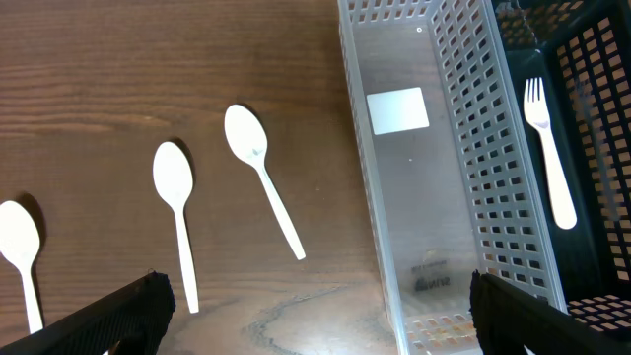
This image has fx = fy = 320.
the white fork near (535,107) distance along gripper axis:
0.266 m
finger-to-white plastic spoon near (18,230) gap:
0.360 m
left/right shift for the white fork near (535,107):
0.232 m right
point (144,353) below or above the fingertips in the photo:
below
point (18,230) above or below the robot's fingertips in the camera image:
above
